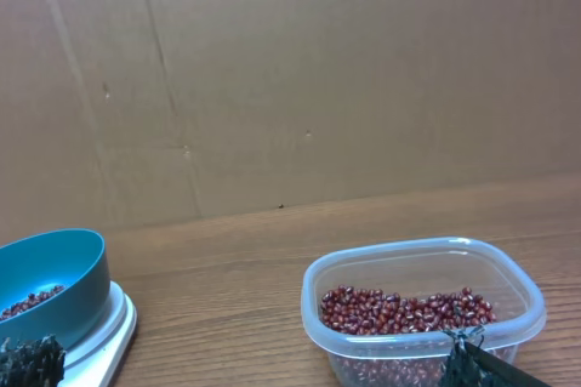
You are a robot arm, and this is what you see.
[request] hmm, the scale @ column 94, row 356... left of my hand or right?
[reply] Relative to the gripper, the scale @ column 94, row 356 is on the left.
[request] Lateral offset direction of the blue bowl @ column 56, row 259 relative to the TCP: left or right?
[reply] Relative to my fingers, the blue bowl is on my left.
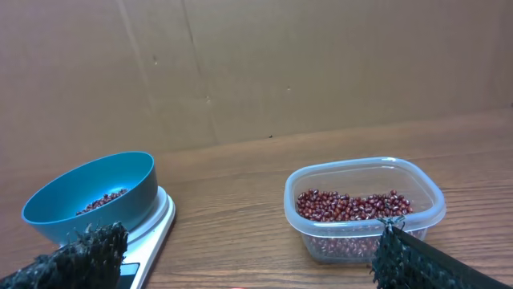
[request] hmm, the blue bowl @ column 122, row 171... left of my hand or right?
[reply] Relative to the gripper, the blue bowl is on the left.
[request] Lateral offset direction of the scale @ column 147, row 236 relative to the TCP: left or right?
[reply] Relative to my fingers, the scale is on my left.
